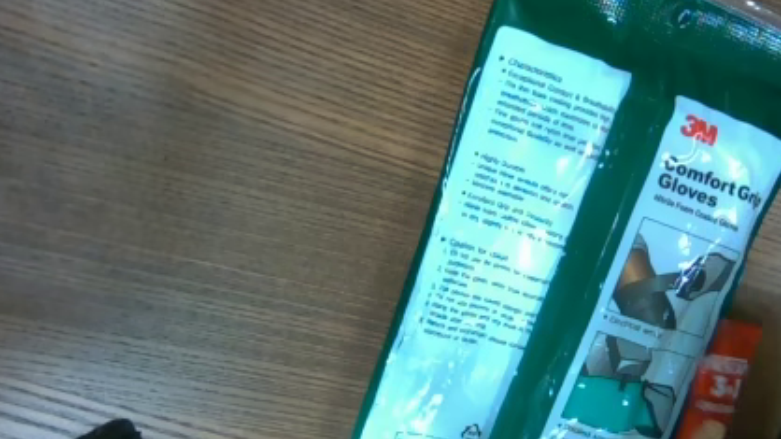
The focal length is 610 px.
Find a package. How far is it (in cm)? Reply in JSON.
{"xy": [636, 107], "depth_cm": 22.4}
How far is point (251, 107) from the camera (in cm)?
22.3
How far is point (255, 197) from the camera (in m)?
0.23
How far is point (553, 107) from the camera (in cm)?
22.1
